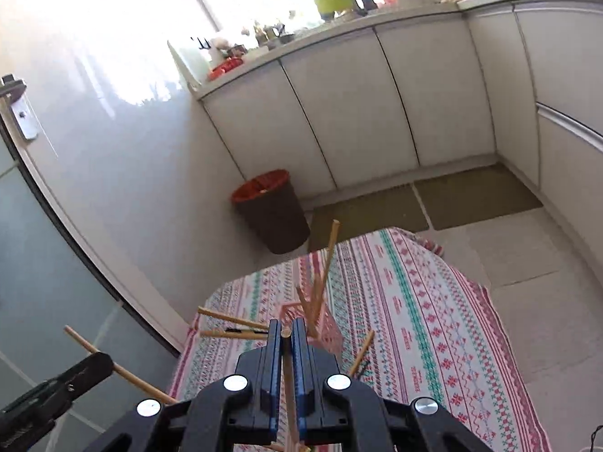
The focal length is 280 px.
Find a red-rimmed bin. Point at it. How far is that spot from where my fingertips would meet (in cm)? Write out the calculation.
Where the fingertips would meet: at (289, 337), depth ~ 12.9 cm
Red-rimmed bin: at (267, 203), depth ~ 105.6 cm
Forward = object depth - fingertip depth = 105.6 - 12.9 = 92.7 cm
Right of the fingertips ~ -7.3 cm
Down from the fingertips ~ -25.5 cm
Straight-line distance = sqrt(forward**2 + right**2 + down**2) = sqrt(92.7**2 + (-7.3)**2 + (-25.5)**2) = 96.4 cm
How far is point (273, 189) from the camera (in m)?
1.024
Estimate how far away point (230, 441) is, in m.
0.064
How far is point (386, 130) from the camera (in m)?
1.027
